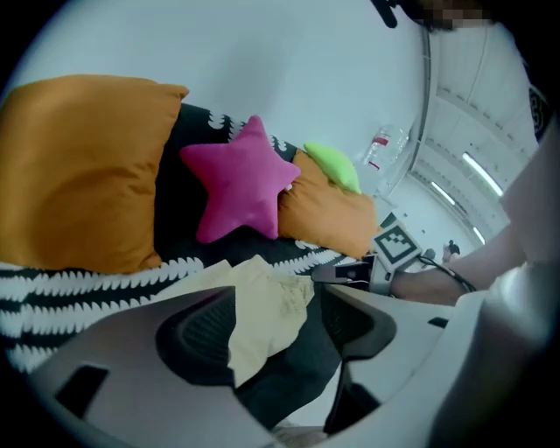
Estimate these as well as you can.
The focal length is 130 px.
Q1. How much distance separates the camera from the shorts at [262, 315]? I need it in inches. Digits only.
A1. 8.4

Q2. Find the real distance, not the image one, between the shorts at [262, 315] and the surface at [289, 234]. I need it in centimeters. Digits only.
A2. 27.2

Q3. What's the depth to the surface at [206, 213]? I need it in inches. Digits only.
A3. 12.0

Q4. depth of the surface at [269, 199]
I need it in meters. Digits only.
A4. 0.347

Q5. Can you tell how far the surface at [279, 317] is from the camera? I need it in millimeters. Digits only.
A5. 225

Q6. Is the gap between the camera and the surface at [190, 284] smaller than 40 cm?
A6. Yes

